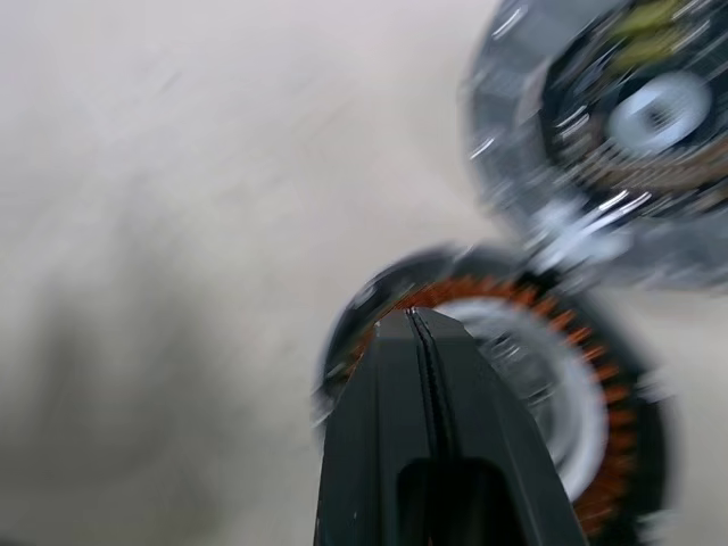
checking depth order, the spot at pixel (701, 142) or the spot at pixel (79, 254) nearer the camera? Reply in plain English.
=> Of the spot at pixel (701, 142) and the spot at pixel (79, 254), the one in front from the camera's view is the spot at pixel (701, 142).
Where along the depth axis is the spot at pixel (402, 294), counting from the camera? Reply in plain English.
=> The z-distance from the camera to the spot at pixel (402, 294) is 135 mm.
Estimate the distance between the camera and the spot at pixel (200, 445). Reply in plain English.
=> The spot at pixel (200, 445) lies at roughly 133 mm from the camera.
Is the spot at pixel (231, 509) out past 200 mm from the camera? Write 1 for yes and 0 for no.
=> 0
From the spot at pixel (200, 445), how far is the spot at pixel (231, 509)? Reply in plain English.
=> Measured in 3D, the distance from the spot at pixel (200, 445) to the spot at pixel (231, 509) is 20 mm.
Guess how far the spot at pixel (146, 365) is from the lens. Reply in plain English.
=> The camera depth at the spot at pixel (146, 365) is 144 mm.
